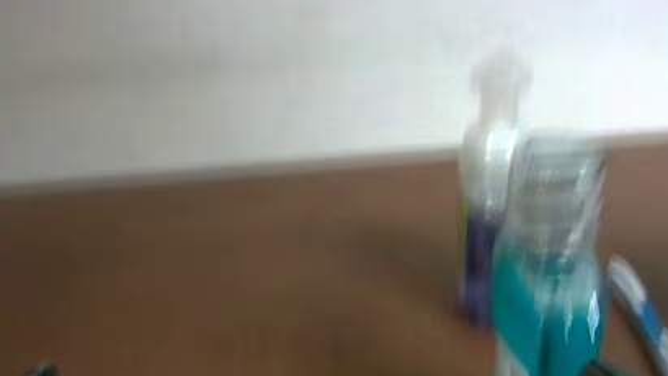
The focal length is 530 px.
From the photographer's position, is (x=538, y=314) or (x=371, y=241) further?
(x=371, y=241)

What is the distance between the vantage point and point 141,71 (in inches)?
23.61

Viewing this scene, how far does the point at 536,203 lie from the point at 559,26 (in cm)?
44.8

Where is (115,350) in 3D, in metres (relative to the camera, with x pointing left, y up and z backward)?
(0.156, -0.116, -0.372)

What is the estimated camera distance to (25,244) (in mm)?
529

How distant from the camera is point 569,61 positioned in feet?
1.897

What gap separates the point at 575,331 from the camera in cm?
18.2

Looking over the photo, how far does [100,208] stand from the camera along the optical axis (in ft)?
1.922

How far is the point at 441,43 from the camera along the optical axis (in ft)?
1.885

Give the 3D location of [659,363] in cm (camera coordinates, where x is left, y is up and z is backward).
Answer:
(-19.4, -10.5, -31.3)

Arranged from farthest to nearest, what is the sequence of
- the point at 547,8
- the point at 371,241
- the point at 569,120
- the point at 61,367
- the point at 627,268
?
the point at 569,120, the point at 547,8, the point at 371,241, the point at 627,268, the point at 61,367

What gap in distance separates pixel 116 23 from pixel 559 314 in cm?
55.0

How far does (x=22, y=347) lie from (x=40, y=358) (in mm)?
25

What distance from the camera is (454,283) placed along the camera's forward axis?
40.2 centimetres

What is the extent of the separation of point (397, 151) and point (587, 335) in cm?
45.9

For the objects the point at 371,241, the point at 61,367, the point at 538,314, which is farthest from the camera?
the point at 371,241

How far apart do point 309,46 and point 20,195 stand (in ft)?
1.308

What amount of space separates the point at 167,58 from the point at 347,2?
8.18 inches

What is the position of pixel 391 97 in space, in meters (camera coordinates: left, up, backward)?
(-0.064, 0.102, -0.604)

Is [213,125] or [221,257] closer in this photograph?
[221,257]

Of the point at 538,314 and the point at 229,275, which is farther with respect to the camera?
the point at 229,275

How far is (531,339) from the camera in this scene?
7.51 inches

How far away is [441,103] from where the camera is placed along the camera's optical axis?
0.605 meters
